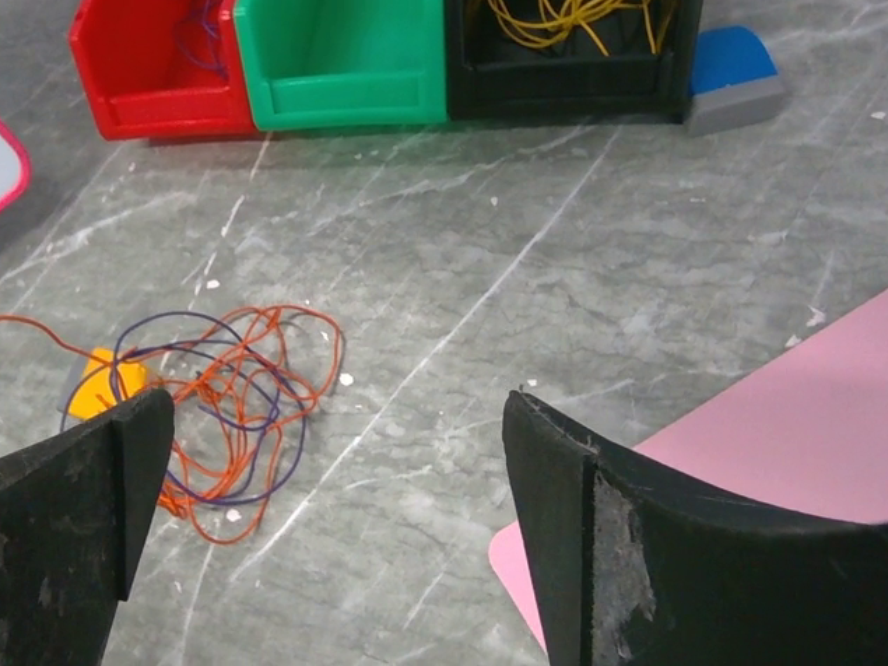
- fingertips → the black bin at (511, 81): 24.5 centimetres
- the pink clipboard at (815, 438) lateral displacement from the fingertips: right: 20.3 centimetres
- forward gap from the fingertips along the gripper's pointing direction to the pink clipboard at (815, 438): 5.1 centimetres
